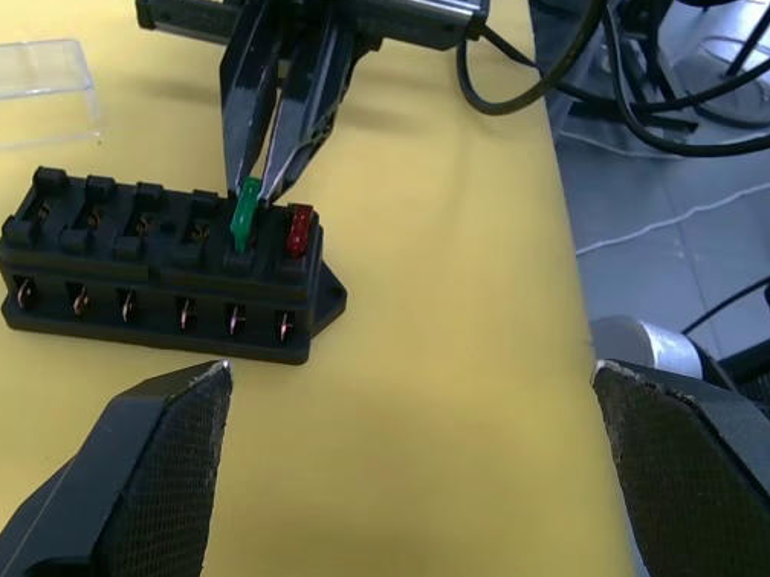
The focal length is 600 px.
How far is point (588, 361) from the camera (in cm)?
20.4
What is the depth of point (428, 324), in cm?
20.5
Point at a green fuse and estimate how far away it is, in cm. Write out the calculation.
Pixel: (242, 211)
Edges: (235, 250), (254, 176)
Size in pixels = √((254 − 235)² + (250 − 176)²) = 76 px
Real size ≈ 2.2 cm
Distance from the camera = focal length × real size / size in pixels = 600 × 2.2 / 76 = 17.4 cm
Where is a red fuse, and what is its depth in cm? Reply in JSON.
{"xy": [298, 231], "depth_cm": 17.4}
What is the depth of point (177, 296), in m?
0.17
